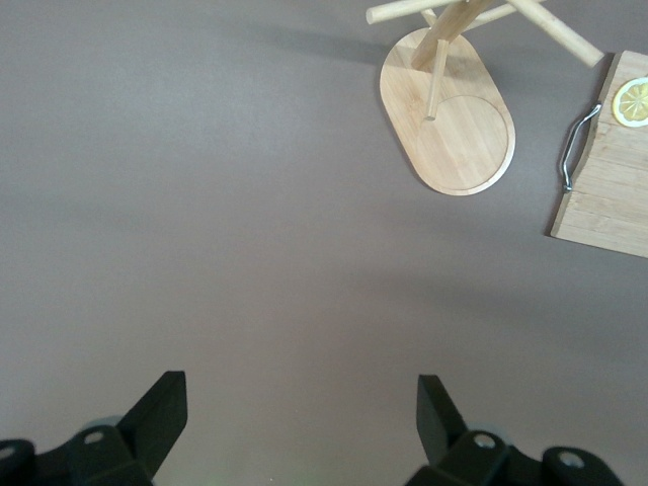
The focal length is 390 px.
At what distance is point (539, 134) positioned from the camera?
514 mm

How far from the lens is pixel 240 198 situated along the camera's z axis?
0.545 meters

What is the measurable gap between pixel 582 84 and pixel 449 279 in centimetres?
30.5

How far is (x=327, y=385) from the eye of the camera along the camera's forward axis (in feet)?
1.989

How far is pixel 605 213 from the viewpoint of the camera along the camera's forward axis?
1.702ft

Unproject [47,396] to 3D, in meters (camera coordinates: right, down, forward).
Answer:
(-0.451, 0.240, 0.626)

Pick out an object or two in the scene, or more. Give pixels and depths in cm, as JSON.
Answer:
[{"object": "rack", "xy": [451, 127], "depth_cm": 50.8}]

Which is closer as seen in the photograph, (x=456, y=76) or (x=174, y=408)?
(x=174, y=408)

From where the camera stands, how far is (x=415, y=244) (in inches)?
21.75

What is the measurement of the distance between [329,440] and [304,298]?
24.6 centimetres

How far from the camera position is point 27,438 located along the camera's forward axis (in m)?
0.645

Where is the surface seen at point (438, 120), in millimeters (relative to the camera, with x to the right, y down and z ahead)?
(145, -164, 507)

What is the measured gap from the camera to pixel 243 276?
0.571 metres

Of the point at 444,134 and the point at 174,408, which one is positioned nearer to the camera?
the point at 174,408

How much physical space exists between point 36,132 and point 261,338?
42.4 cm

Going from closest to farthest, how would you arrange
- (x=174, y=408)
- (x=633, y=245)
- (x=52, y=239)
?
(x=174, y=408) → (x=633, y=245) → (x=52, y=239)

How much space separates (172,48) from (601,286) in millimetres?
673

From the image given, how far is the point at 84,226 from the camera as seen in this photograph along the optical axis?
560mm
